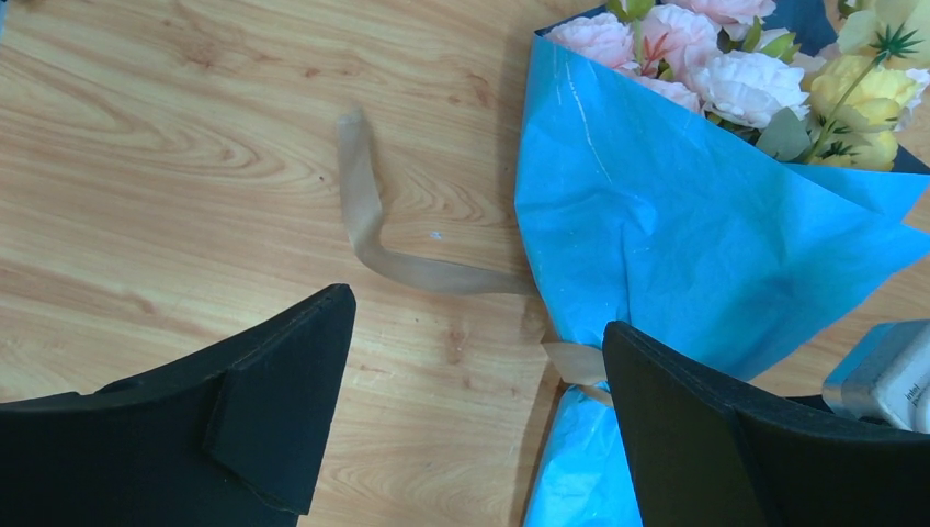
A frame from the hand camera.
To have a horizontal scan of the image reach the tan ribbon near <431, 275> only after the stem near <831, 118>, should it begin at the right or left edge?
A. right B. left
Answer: A.
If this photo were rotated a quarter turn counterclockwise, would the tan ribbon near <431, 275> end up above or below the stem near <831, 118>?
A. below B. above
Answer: A.
